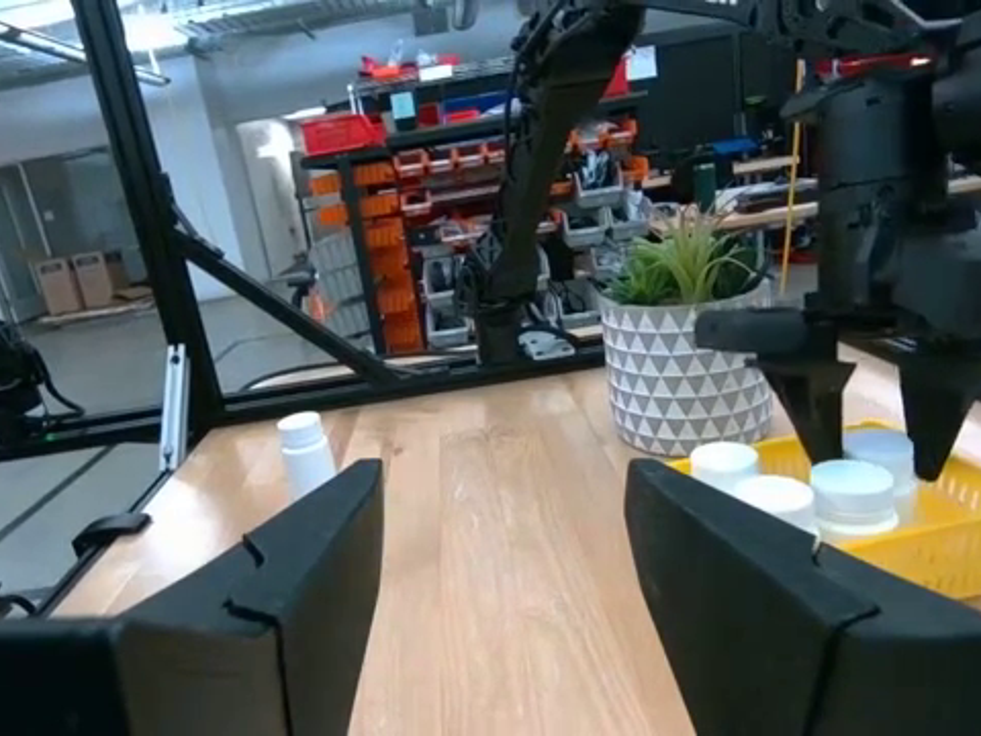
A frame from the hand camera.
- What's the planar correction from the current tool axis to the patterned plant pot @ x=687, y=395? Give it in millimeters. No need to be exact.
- The gripper should go 178mm right and 141mm down.
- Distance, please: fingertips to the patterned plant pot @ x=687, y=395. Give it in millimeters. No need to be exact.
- Distance is 439mm.
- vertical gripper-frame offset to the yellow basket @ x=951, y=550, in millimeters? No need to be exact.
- Move 133mm down.
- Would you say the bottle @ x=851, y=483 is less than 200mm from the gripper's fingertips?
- no
